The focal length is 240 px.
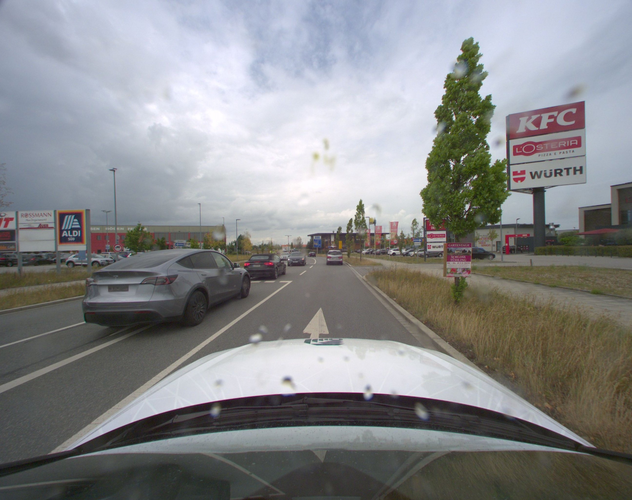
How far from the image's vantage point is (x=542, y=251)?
32.0 metres

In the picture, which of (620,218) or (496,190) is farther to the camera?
(620,218)

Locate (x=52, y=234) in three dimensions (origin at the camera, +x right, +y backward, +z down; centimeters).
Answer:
(-1850, -1630, -96)

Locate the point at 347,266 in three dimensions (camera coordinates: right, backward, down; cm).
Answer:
(254, -2232, 169)

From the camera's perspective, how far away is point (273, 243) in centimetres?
6649

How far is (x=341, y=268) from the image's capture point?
2044cm

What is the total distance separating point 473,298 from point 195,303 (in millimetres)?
7040

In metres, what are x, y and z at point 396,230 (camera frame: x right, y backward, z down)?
(13.33, -41.52, -3.21)

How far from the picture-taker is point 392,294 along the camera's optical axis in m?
7.20

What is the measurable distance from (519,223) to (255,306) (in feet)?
205

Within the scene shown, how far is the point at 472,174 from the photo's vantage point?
5.34 meters

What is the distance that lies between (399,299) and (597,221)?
165 feet

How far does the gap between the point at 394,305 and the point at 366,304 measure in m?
0.83

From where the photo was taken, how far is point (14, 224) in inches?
649

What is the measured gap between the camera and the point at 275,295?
8228mm

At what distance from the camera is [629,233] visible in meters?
24.3

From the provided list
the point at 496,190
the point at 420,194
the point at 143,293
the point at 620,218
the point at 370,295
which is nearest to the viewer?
the point at 143,293

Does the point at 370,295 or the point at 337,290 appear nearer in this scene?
the point at 370,295

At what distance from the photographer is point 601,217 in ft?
117

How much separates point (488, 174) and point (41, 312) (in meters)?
12.5

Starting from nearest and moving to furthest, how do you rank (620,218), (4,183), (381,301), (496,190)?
(496,190)
(381,301)
(4,183)
(620,218)

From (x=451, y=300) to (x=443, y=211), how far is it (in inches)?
90.6

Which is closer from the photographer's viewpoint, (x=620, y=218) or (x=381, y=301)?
(x=381, y=301)
